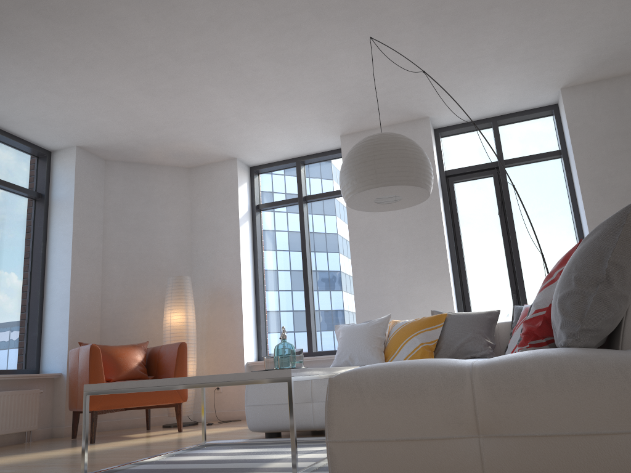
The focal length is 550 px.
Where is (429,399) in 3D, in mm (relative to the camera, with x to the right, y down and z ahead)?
(299, 429, 1438)

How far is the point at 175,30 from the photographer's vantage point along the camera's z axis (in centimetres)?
412

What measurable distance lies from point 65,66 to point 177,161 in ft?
7.05

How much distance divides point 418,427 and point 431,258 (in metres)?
4.20

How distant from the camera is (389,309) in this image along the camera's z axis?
219 inches

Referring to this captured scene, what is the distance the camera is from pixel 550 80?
5.26 metres

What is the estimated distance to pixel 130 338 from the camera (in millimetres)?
5975

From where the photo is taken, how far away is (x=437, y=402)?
1429 mm

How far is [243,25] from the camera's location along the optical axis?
13.5ft

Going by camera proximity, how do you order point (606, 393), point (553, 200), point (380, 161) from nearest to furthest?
point (606, 393) < point (380, 161) < point (553, 200)

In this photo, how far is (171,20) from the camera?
13.1 feet

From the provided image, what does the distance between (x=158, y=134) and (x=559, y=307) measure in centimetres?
493

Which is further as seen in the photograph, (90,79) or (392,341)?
(90,79)

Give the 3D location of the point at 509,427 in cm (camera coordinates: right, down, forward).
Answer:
(48, 48, 136)

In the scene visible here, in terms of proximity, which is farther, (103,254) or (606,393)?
(103,254)

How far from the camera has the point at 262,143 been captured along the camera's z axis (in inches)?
245

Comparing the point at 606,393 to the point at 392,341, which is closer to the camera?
the point at 606,393

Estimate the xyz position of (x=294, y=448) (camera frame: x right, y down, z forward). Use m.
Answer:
(-0.08, 0.87, 2.24)

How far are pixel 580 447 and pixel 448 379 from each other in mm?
338

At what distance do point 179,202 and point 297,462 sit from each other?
483cm

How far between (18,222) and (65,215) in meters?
0.44

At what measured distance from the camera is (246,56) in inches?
178

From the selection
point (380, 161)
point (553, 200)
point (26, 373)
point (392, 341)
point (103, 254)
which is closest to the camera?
point (380, 161)
